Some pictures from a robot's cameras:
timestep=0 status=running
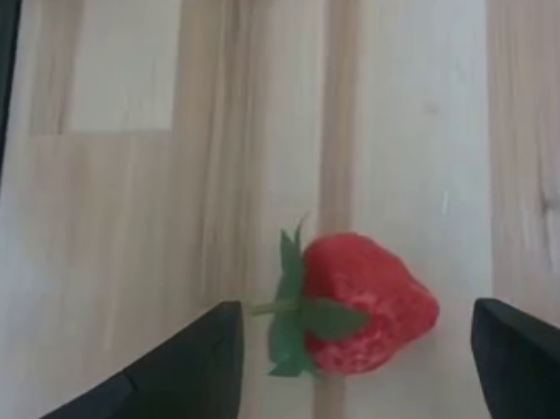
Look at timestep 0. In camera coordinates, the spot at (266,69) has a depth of 15 centimeters.
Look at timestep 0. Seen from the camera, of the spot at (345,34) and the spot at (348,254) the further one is the spot at (345,34).
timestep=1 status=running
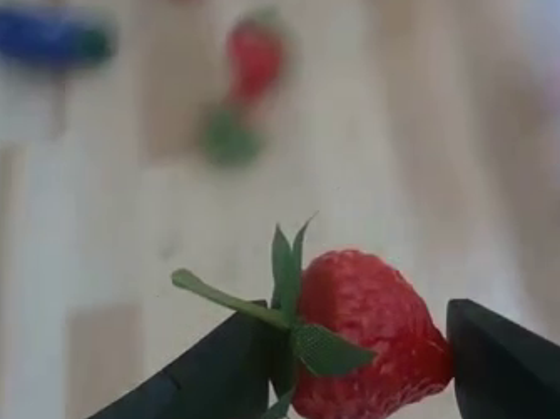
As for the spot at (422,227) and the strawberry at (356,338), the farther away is the spot at (422,227).
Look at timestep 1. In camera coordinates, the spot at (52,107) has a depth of 32 centimeters.
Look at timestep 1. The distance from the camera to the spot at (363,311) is 10 centimeters.
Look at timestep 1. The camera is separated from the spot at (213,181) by 29 centimeters.
